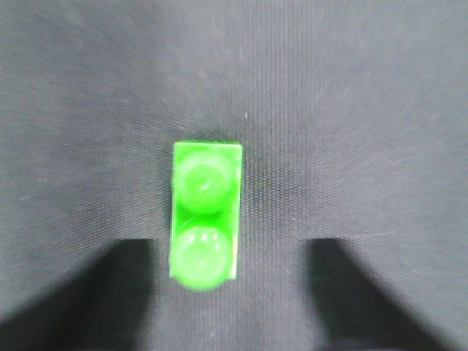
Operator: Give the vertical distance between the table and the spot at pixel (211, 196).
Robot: Its height is 1.7 in.
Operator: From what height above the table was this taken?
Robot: The camera is at 7.7 in.
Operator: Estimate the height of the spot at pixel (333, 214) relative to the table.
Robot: It's 0.0 in up.
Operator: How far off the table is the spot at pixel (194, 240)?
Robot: It's 2.0 in up.
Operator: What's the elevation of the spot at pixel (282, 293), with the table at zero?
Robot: Its height is 0.0 in.
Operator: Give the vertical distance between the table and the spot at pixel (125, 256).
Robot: Its height is 4.0 in.
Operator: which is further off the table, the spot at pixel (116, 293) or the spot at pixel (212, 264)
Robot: It's the spot at pixel (116, 293).
